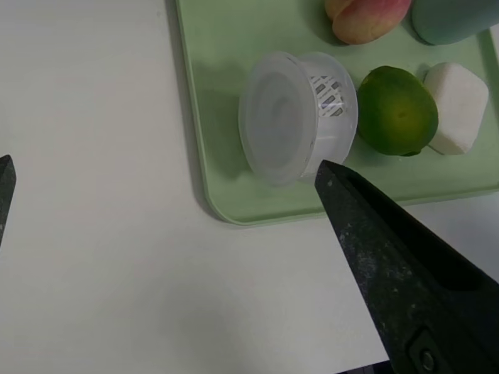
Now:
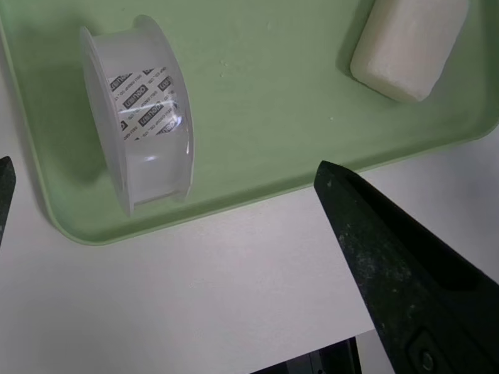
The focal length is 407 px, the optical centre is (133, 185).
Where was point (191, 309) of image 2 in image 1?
[304, 296]
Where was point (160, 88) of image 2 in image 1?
[333, 87]
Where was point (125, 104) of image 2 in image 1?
[314, 92]
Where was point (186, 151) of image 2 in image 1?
[347, 130]
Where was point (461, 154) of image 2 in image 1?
[495, 203]
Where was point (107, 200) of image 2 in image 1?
[245, 194]
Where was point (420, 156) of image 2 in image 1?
[465, 198]
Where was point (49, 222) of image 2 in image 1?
[202, 205]
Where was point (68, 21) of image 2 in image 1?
[226, 65]
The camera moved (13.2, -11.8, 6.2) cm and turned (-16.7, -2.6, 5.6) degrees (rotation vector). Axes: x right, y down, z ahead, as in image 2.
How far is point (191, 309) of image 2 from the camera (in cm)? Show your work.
Same point in image 1: (304, 296)
Lens distortion: small
With the camera's turn undone = (304, 296) rotated by (16.7, 2.6, -5.6) degrees = (325, 158)
Parallax in y = 158 - 309 = -151 px
Pixels from centre = 158 - 185 = -27 px
Depth = (focal length · move down - pixels from centre · move ahead) / parallax = (407 · (-11.8) - (-27) · 6.2) / (-151) = (-4802.6 - (-167.4)) / (-151) = -4635.2 / (-151) = 30.7 cm
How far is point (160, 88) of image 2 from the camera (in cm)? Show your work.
Same point in image 1: (333, 87)
Lens distortion: small
With the camera's turn undone = (333, 87) rotated by (16.7, 2.6, -5.6) degrees = (367, -81)
Parallax in x = 367 - 160 = 207 px
Pixels from centre = 367 - 133 = 234 px
Depth = (focal length · move right - pixels from centre · move ahead) / parallax = (407 · 13.2 - 234 · 6.2) / 207 = (5372.4 - 1450.8) / 207 = 3921.6 / 207 = 18.9 cm
